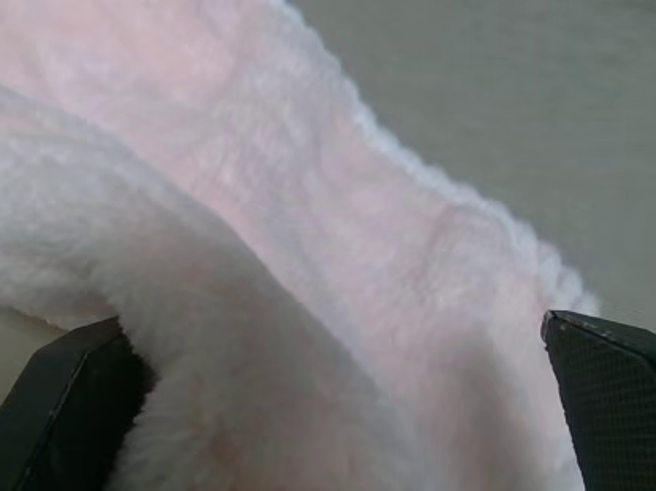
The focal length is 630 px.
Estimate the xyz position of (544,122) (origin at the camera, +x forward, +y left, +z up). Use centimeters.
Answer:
(19.9, -6.7, 3.8)

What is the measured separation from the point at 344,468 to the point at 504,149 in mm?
126

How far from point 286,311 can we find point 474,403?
0.134 feet

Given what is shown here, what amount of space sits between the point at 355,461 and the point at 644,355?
0.038m

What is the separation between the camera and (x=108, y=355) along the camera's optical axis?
0.074 metres

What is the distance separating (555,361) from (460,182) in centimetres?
7.4

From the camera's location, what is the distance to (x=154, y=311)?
81 mm

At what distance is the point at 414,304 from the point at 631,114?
133 mm

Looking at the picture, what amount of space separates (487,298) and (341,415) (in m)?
0.054

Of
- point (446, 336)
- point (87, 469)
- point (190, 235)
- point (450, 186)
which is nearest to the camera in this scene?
point (87, 469)

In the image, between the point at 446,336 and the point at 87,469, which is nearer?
the point at 87,469

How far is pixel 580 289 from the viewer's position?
14.3 cm

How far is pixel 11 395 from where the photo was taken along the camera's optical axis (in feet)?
0.218

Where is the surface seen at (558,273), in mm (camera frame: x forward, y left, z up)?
(142, -51, -6)

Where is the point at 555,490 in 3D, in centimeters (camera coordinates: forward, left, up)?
(10.3, -3.7, -4.1)

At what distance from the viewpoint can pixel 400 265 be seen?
0.134 meters

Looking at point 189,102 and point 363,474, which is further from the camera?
point 189,102

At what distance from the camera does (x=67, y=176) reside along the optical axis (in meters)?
0.094

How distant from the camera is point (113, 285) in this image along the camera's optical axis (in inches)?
3.29

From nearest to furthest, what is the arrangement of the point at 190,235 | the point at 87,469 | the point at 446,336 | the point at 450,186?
the point at 87,469 < the point at 190,235 < the point at 446,336 < the point at 450,186

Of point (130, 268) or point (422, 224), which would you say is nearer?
point (130, 268)

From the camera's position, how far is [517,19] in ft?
0.801

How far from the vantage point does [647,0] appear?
0.283 meters
